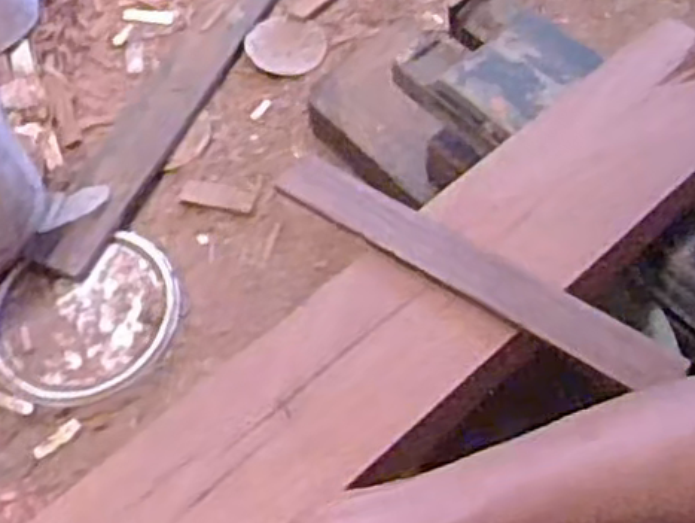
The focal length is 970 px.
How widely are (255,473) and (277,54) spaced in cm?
62.6

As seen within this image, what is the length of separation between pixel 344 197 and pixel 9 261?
44.8 centimetres

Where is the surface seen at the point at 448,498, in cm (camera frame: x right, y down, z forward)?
(4.0, 9.1, 38.7)

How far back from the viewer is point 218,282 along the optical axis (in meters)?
0.954

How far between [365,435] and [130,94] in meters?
0.622

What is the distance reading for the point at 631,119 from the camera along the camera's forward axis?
0.669 metres

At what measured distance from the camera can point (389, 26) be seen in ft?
3.599

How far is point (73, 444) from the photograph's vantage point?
0.894 metres

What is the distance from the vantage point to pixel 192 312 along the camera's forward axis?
94.1 cm

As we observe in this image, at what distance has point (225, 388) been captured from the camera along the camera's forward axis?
1.935ft

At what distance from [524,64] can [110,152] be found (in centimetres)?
46.2

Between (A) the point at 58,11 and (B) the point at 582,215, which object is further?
(A) the point at 58,11

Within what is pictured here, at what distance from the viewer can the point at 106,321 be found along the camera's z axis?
0.933 m

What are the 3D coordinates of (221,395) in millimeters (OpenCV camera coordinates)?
(-73, 77, 587)

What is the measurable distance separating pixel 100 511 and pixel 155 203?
49.6 centimetres

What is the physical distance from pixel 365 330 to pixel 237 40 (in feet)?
1.918

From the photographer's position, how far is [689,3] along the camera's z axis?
3.537ft

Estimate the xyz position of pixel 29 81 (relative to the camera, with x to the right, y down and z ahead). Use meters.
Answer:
(-0.350, -0.200, 1.072)

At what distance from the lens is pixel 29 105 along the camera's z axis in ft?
3.462
